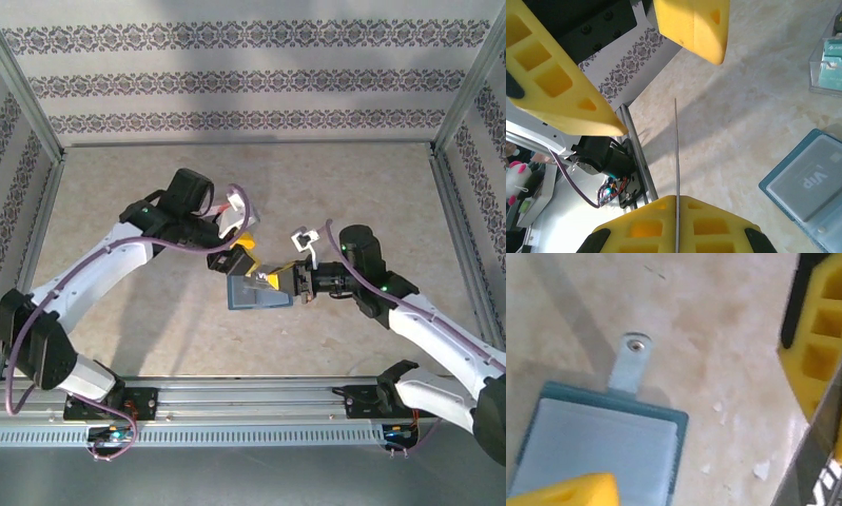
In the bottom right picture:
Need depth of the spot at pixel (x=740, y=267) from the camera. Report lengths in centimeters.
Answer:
Looks like 39.9 cm.
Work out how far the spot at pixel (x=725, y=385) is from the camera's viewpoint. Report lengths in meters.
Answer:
Close to 0.355 m.
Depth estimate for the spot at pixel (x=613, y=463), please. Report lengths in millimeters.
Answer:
312 mm or so.
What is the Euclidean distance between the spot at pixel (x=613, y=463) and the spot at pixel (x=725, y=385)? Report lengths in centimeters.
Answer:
My estimate is 10.4 cm.
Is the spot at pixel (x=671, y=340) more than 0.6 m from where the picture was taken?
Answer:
No
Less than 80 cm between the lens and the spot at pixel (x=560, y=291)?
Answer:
Yes
